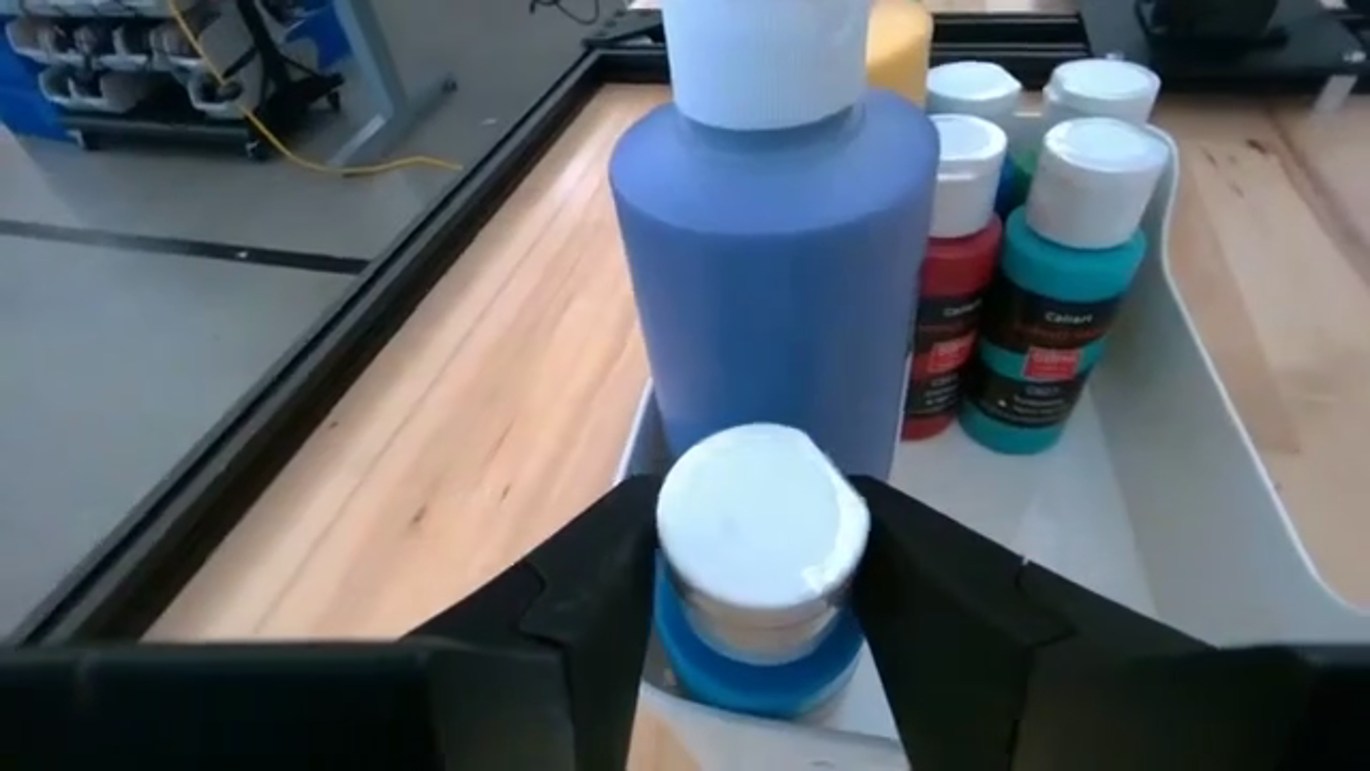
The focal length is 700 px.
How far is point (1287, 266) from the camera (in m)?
0.28
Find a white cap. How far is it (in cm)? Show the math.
Position in the image: (767, 54)
Opposite edges: (671, 65), (863, 65)
Size in pixels = 863 - 671 = 192 px
Real size ≈ 2.5 cm
Distance = focal length × real size / size in pixels = 700 × 2.5 / 192 = 9.1 cm
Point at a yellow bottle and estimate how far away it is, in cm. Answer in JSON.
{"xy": [906, 67], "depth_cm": 13.4}
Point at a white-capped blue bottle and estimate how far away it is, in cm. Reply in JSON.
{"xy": [773, 172], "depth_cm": 9.2}
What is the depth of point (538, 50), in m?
2.93
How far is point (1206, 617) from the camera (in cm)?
16.4
